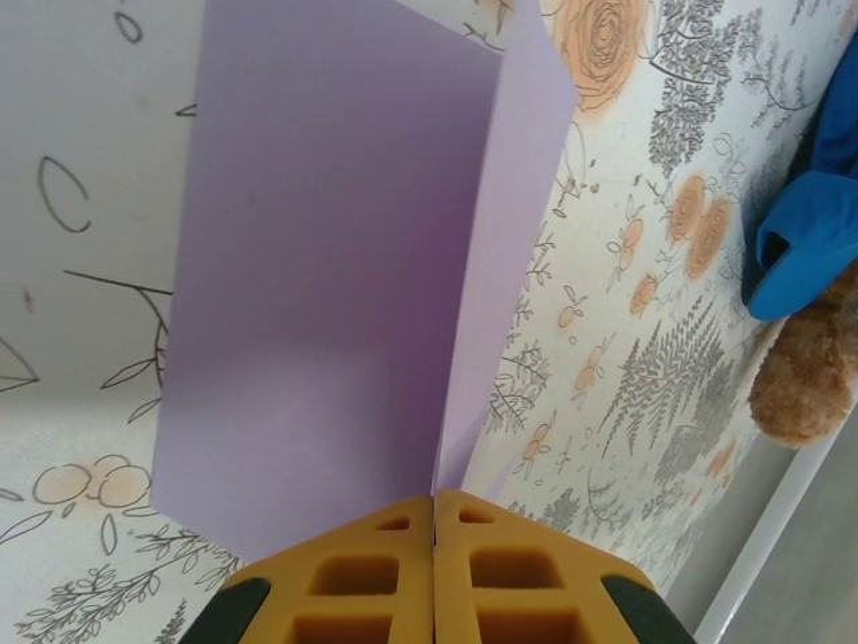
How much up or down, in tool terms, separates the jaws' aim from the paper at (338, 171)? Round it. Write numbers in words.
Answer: Five centimetres up.
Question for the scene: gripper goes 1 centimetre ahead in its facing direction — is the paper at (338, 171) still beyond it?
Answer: Yes.
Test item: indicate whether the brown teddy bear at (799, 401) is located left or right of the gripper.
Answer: Right.
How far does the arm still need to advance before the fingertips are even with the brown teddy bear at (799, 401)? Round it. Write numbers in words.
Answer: Twenty-four centimetres.
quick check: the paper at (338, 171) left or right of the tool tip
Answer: Left.
